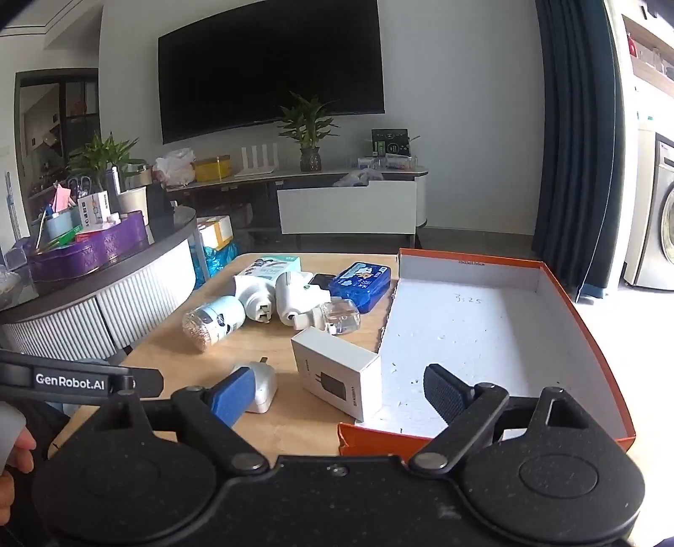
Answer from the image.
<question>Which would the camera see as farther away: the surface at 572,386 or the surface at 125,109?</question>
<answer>surface at 125,109</answer>
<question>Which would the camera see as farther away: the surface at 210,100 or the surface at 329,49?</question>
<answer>surface at 210,100</answer>
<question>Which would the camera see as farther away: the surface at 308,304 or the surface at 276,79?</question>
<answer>surface at 276,79</answer>
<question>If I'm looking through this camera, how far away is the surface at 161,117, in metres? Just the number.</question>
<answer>1.52</answer>
